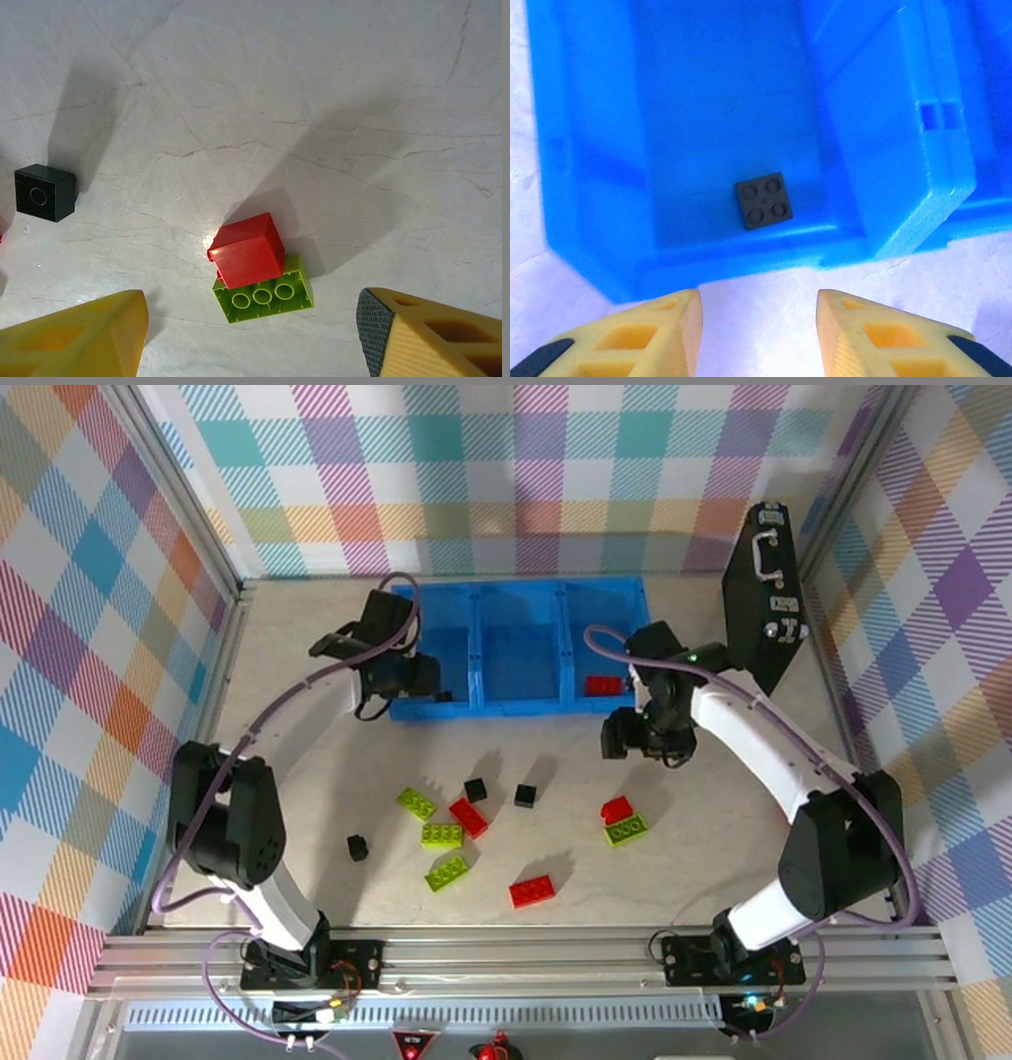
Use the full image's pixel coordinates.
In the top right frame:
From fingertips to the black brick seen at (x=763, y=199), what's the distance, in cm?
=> approximately 11.3 centimeters
